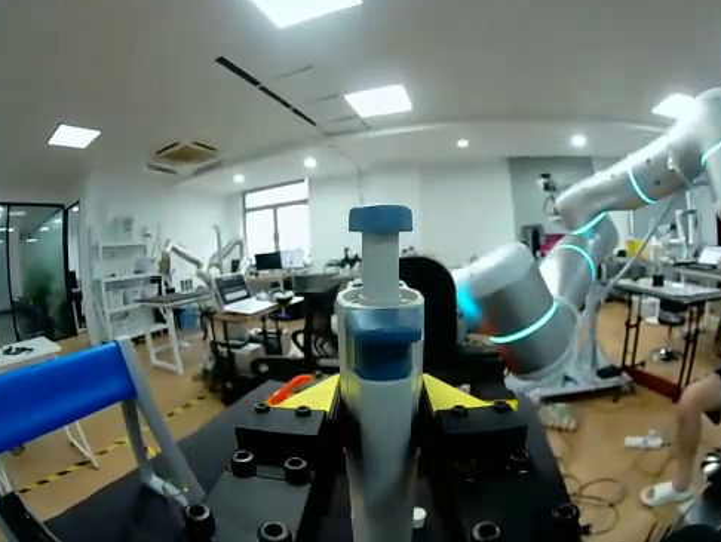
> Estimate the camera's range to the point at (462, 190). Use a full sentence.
From where the picture was taken, the point at (462, 190) is about 16.4 feet away.
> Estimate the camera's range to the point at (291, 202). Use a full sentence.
From where the picture was taken, the point at (291, 202) is about 19.0 feet away.
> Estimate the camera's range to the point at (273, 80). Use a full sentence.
From where the picture was taken, the point at (273, 80) is about 7.6 feet away.
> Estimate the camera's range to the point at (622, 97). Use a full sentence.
From where the picture was taken, the point at (622, 97) is about 7.1 feet away.
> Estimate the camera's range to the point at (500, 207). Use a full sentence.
From where the picture was taken, the point at (500, 207) is about 15.9 feet away.
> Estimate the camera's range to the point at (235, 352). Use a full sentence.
From where the picture was taken, the point at (235, 352) is about 8.3 feet away.
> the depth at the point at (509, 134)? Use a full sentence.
The distance between the lens and the point at (509, 134) is 11.9 feet.
